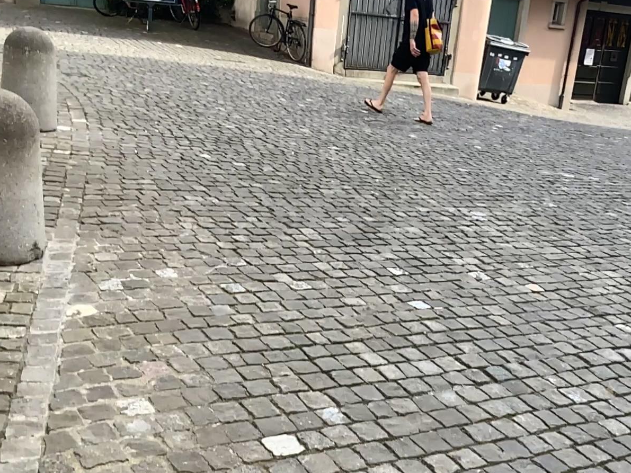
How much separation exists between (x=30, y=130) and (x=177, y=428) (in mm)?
1676

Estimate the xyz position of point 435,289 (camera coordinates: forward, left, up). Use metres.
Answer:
(4.12, -0.59, -0.26)

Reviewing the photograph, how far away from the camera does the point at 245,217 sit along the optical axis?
4.83m

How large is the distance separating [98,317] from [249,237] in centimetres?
137

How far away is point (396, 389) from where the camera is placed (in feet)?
9.74

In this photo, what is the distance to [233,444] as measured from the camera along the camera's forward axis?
8.04 ft

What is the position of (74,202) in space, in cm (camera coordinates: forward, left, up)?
(472, 131, 18)

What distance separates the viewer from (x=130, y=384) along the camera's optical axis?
8.93 ft

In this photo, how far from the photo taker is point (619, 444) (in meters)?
2.79

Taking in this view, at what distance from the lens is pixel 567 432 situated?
9.26 ft

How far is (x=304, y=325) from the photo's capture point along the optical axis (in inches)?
135

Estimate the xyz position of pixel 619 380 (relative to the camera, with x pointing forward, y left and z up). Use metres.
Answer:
(3.32, -1.22, -0.58)

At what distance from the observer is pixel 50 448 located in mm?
2325

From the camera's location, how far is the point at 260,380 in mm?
2877
